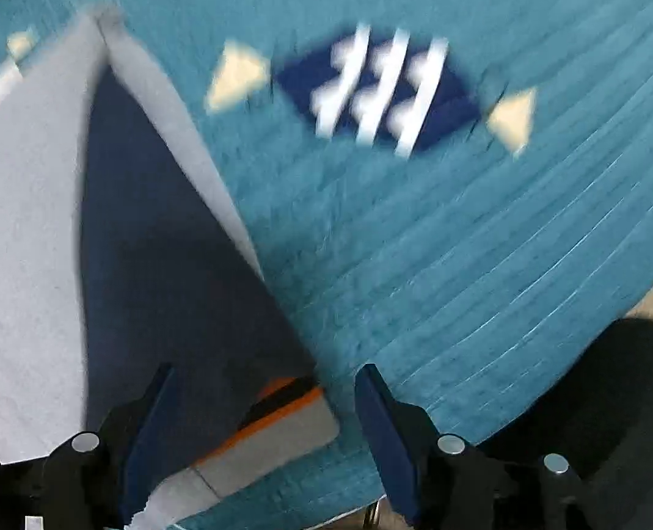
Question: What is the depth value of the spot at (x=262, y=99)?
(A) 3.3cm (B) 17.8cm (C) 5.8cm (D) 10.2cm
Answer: B

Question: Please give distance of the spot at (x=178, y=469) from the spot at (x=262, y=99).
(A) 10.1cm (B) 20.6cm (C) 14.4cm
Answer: B

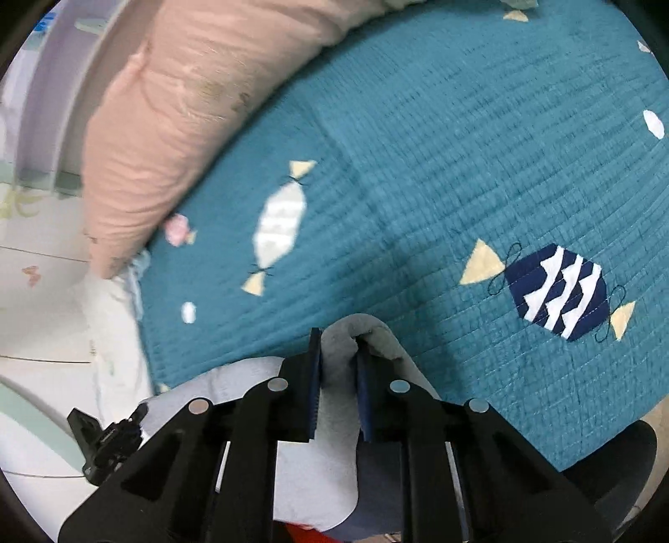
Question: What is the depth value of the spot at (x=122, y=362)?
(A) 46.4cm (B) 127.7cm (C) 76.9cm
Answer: A

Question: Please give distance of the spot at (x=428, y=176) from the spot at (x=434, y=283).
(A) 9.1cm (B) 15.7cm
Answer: A

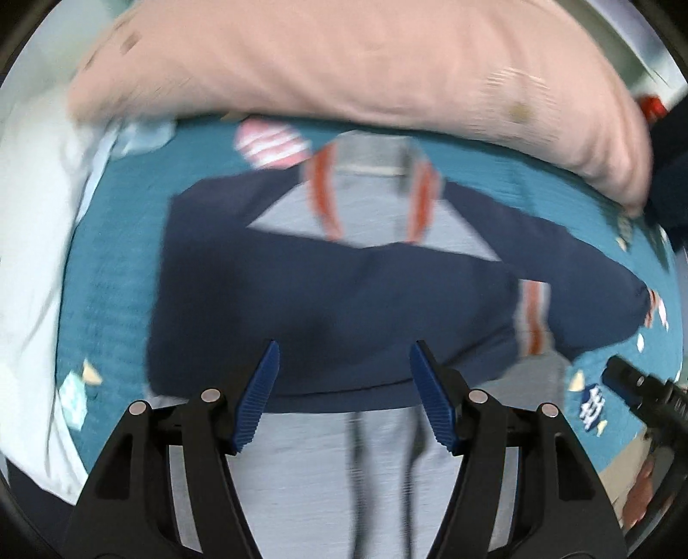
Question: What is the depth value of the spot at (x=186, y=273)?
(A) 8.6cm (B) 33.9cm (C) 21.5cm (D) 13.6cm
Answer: C

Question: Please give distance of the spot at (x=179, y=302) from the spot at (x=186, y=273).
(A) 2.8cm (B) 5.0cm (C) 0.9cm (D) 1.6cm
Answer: A

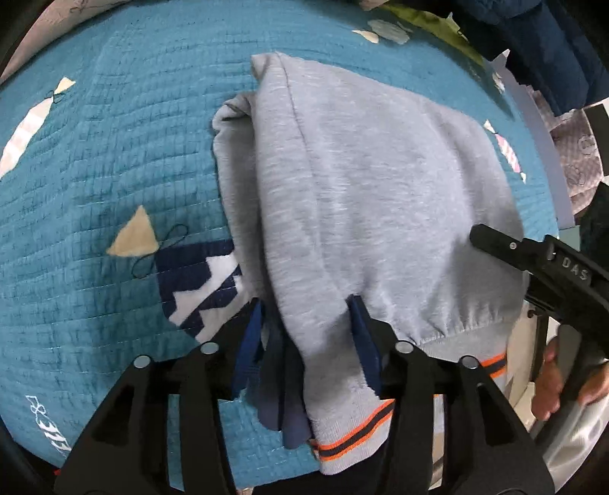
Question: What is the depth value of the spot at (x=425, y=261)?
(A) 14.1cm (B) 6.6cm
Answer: A

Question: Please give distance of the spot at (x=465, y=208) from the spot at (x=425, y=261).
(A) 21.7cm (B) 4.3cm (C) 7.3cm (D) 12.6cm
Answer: C

